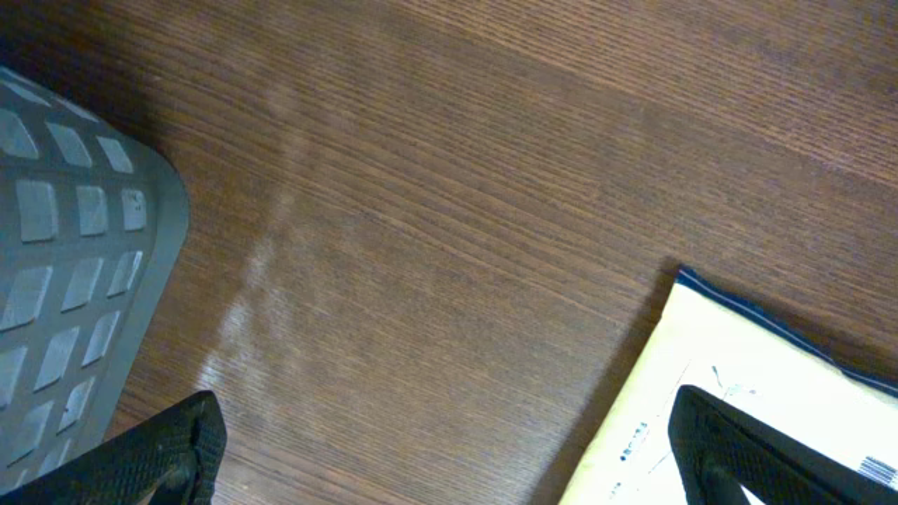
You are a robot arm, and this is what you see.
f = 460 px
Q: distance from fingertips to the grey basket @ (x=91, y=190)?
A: ~0.170 m
